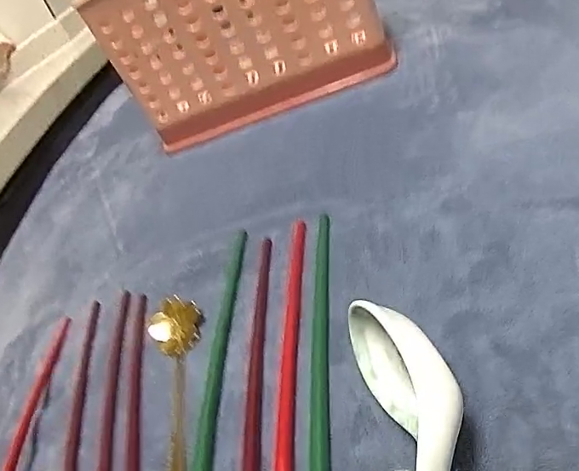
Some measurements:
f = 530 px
[request] Report the depth value at the point at x=372, y=24. (in meters) Number only.
[reply] 0.338
[request] is the point at x=200, y=411 closer than 0.1 m to the camera
Yes or no?
[reply] no
[request] depth from camera for the point at x=415, y=29
(in meters) Number only.
[reply] 0.396
[request] Where along the depth axis is the point at x=48, y=239, counting from the camera? (in meters) Number only.
[reply] 0.421
[request] Estimate how far the point at x=48, y=239 lies from the point at x=200, y=411 in the physical scene. (in meters) Number only.
[reply] 0.276
